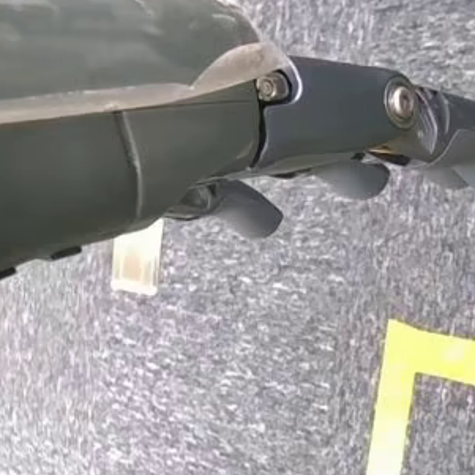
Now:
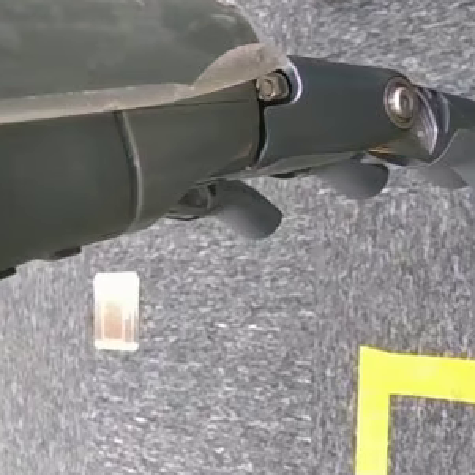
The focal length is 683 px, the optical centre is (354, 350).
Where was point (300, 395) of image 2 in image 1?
[321, 361]
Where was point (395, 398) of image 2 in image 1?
[420, 377]
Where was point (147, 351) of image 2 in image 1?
[165, 297]
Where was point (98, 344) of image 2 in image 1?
[115, 284]
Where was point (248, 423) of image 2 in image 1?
[264, 383]
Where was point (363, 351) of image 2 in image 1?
[392, 324]
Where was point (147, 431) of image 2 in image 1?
[158, 378]
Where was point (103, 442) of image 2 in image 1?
[112, 384]
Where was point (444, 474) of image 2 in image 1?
[463, 460]
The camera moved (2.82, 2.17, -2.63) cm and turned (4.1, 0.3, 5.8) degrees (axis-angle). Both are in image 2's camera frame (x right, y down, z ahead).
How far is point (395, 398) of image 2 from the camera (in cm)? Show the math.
Match in image 1: (420, 377)
Lens distortion: small
With the camera's turn undone = (420, 377) rotated by (-4.1, -0.3, -5.8) degrees = (422, 419)
Parallax in x = 422 - 395 = 27 px
Pixels from centre = 422 - 354 = 68 px
Depth = (focal length · move right - pixels from centre · move ahead) / parallax = (683 · 2.82 - 68 · (-2.63)) / 27 = (1926.06 - (-178.84)) / 27 = 2104.9 / 27 = 78.0 cm
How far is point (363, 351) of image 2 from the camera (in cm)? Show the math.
Match in image 1: (392, 324)
Lens distortion: small
With the camera's turn undone = (392, 324) rotated by (-4.1, -0.3, -5.8) degrees = (388, 369)
Parallax in x = 388 - 363 = 25 px
Pixels from centre = 388 - 354 = 34 px
Depth = (focal length · move right - pixels from centre · move ahead) / parallax = (683 · 2.82 - 34 · (-2.63)) / 25 = (1926.06 - (-89.42)) / 25 = 2015.48 / 25 = 80.6 cm
